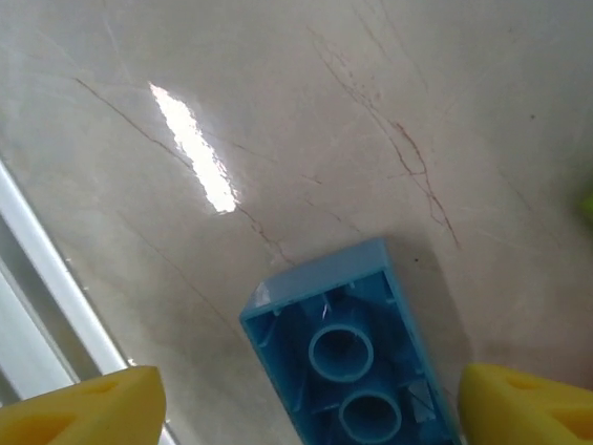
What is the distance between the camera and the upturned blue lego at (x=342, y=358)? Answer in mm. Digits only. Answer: 87
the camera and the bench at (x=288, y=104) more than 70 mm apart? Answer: Yes
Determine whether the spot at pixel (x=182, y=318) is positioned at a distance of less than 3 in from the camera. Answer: No
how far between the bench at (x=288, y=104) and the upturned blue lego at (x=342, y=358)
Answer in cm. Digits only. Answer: 5.7
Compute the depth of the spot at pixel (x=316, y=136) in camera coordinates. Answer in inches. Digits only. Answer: 3.7
